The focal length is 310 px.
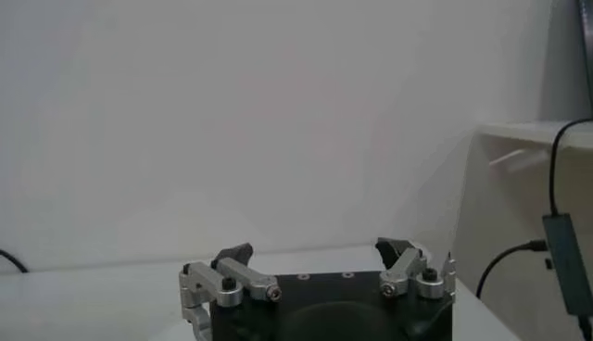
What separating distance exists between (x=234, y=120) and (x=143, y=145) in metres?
0.159

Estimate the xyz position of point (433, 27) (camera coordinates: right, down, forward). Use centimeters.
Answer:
(22.7, -25.2, 51.3)

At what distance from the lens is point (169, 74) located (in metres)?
0.488

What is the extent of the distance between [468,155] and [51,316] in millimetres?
718

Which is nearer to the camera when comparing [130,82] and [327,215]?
[130,82]

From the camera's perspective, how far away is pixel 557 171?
1.547 ft

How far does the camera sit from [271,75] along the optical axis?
0.507m

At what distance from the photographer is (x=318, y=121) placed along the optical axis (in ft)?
1.755

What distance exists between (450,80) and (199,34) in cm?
43.4

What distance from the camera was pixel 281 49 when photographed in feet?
1.635

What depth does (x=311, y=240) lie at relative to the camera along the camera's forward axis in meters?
0.593

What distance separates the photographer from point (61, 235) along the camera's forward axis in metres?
0.540

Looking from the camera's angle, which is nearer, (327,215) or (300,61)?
(300,61)

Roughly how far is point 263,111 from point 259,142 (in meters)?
0.053

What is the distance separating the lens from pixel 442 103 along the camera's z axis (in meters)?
0.547

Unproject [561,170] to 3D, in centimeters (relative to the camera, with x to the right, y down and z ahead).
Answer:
(40.7, -0.8, 47.0)

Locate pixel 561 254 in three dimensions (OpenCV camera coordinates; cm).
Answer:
(31.7, 9.4, 36.4)

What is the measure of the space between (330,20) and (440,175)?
345 millimetres

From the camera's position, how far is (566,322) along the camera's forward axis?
0.497m

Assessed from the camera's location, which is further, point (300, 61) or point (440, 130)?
point (440, 130)

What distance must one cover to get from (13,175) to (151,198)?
216 mm
